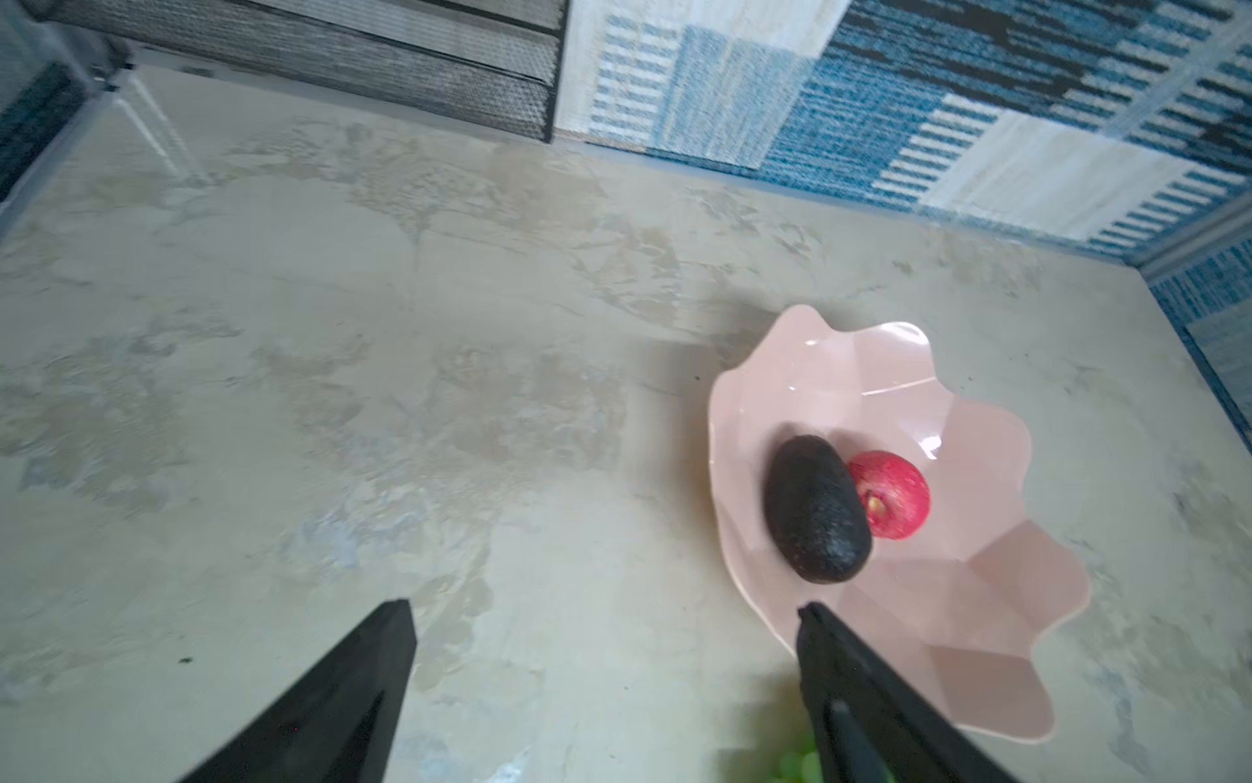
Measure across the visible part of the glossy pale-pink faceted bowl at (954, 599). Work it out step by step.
Real span ≈ 24.8 cm
Opposite edges: (709, 423), (1089, 595)
Span in the image = √((1089 − 709)² + (595 − 423)²) = 417 px
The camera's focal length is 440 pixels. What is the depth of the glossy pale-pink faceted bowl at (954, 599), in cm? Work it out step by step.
Depth = focal length × real span / span in the image = 440 × 24.8 / 417 = 26.2 cm
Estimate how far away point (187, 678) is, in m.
0.219
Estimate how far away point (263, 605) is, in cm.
23.7
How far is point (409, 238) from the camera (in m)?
0.353
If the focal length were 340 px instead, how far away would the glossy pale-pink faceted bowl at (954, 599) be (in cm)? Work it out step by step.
Depth = focal length × real span / span in the image = 340 × 24.8 / 417 = 20.2 cm
